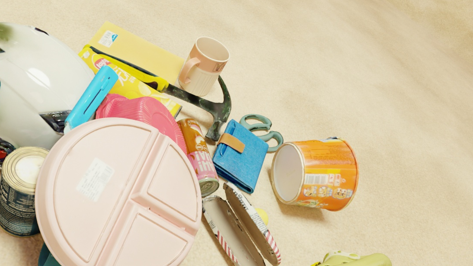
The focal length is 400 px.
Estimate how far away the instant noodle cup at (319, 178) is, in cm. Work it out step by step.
Edges: (270, 174), (358, 174)
Real size parallel to the image plane ≈ 17.3 cm
Size in pixels = 358 - 270 = 88 px
Depth = focal length * real size / size in pixels = 400 * 17.3 / 88 = 78.6 cm
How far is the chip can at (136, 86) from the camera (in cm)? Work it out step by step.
Edges: (77, 54), (176, 117)
Real size parallel to the image plane ≈ 22.3 cm
Size in pixels = sqrt((176 - 77)^2 + (117 - 54)^2) = 117 px
Depth = focal length * real size / size in pixels = 400 * 22.3 / 117 = 76.2 cm
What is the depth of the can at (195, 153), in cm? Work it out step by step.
Edges: (185, 118), (212, 193)
Real size parallel to the image plane ≈ 14.7 cm
Size in pixels = sqrt((212 - 185)^2 + (193 - 118)^2) = 80 px
Depth = focal length * real size / size in pixels = 400 * 14.7 / 80 = 73.5 cm
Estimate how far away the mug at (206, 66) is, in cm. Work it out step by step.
Edges: (217, 40), (190, 93)
Real size parallel to the image plane ≈ 13.1 cm
Size in pixels = sqrt((217 - 190)^2 + (93 - 40)^2) = 59 px
Depth = focal length * real size / size in pixels = 400 * 13.1 / 59 = 88.8 cm
